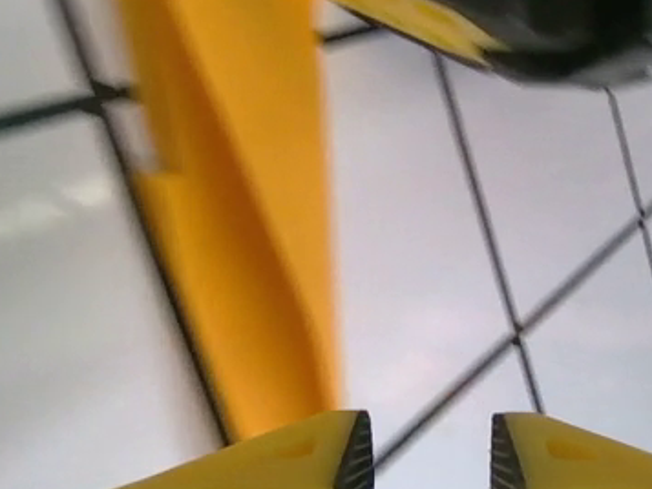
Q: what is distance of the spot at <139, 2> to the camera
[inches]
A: 5.6 in from the camera.
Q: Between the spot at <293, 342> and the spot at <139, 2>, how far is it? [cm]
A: Roughly 7.6 cm in a straight line.
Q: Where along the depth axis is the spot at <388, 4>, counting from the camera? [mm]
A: I'd say 144 mm.
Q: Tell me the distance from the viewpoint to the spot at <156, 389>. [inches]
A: I'd say 5.7 in.
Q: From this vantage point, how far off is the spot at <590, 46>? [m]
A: It's roughly 0.127 m from the lens.
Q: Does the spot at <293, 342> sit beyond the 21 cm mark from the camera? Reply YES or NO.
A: NO
